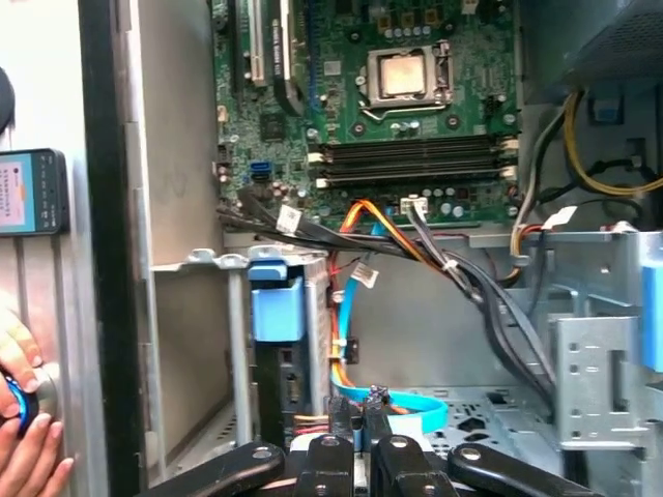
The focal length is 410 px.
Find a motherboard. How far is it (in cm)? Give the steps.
Position in the image: (380, 100)
Edges: (218, 113), (518, 113)
Size in pixels = 518 − 218 = 300 px
Real size ≈ 24.2 cm
Distance from the camera = focal length × real size ÷ size in pixels = 410 × 24.2 ÷ 300 = 33.1 cm
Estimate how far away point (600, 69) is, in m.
0.26
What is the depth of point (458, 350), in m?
0.35
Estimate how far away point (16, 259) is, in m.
0.39
